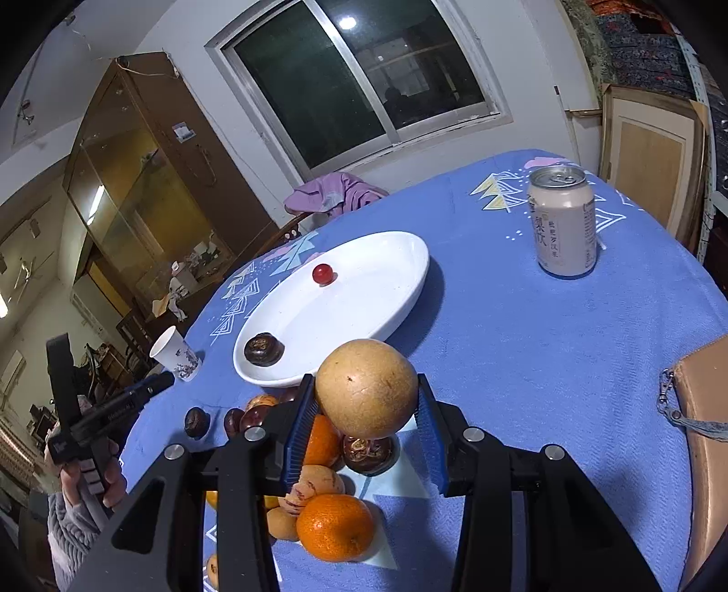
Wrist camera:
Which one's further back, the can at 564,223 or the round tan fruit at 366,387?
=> the can
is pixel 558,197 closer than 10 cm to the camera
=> no
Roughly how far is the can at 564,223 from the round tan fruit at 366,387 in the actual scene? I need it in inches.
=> around 7.9 in
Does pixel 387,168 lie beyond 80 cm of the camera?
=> yes
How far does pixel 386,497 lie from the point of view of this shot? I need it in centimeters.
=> around 15.7 cm
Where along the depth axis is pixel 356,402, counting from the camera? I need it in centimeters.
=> around 10.1 cm
